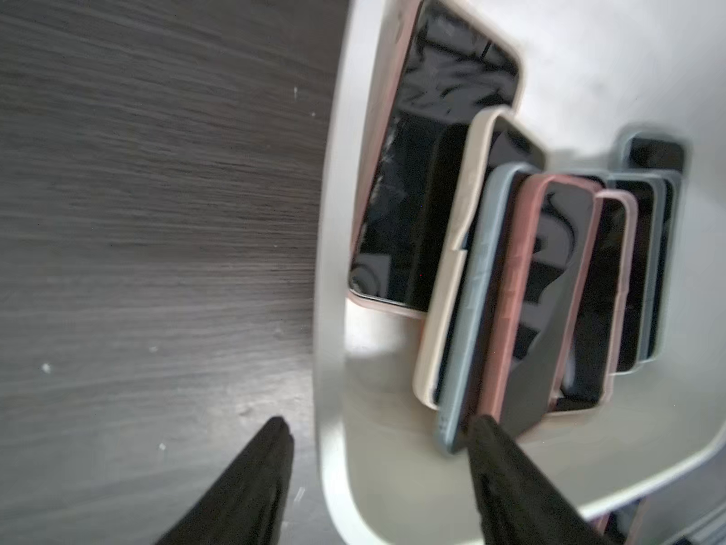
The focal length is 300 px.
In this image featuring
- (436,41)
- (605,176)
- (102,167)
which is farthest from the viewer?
(605,176)

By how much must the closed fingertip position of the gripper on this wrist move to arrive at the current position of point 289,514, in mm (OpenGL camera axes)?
(-47, -85, -87)

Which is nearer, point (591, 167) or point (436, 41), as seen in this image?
point (436, 41)

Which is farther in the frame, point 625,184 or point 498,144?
point 625,184

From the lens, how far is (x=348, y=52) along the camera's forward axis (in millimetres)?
84

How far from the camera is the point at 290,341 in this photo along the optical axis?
16.7 centimetres

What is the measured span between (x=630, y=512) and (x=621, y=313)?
11.65 inches

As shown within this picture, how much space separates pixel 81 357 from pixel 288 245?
96 millimetres

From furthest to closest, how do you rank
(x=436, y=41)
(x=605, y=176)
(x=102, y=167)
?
(x=605, y=176) → (x=436, y=41) → (x=102, y=167)

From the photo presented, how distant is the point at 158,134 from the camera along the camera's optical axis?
0.429 ft

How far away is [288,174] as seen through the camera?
0.499ft

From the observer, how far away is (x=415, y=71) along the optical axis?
0.480 feet

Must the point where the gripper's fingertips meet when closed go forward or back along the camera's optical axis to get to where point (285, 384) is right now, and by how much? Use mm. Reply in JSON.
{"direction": "forward", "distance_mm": 73}

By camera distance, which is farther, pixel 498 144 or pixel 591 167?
pixel 591 167

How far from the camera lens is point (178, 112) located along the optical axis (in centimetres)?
13.2

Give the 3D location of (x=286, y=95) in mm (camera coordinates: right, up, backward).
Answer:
(-36, 80, -146)

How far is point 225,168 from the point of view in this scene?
0.14 metres

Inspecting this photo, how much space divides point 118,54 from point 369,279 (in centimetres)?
13.5

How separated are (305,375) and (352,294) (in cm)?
5.5

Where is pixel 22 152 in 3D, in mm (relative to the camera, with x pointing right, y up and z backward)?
(-127, 42, -117)

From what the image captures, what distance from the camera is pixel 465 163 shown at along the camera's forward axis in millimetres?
147

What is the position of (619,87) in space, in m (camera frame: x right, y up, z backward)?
(0.191, 0.129, -0.215)

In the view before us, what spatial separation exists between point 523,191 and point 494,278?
4.1cm

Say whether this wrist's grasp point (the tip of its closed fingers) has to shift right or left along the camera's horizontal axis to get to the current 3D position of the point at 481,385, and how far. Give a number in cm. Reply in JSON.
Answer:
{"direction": "right", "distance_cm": 5.8}

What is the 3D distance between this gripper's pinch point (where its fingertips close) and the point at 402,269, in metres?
0.08

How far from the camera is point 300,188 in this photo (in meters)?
0.15

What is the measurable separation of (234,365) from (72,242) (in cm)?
8.2
